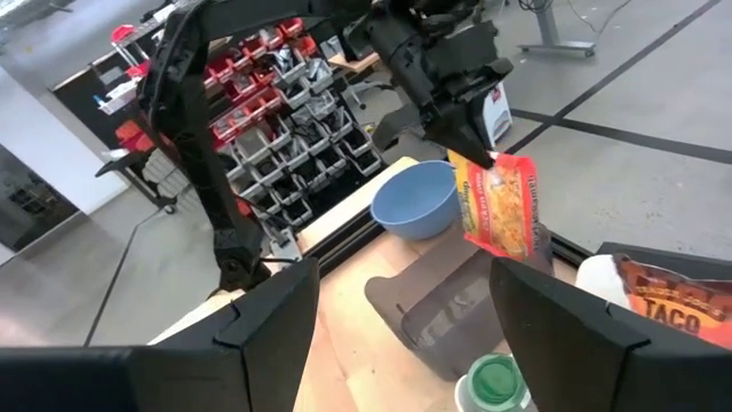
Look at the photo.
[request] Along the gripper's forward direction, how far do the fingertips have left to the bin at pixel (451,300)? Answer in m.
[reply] 0.304 m
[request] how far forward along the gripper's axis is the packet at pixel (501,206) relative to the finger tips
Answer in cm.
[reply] 27.4 cm
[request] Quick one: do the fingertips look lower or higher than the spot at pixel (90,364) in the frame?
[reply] Higher
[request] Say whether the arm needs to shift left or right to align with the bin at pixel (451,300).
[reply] Right
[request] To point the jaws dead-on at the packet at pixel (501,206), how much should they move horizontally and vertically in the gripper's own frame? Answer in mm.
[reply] Right: 132 mm and down: 81 mm
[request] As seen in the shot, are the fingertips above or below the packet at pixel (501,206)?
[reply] Below
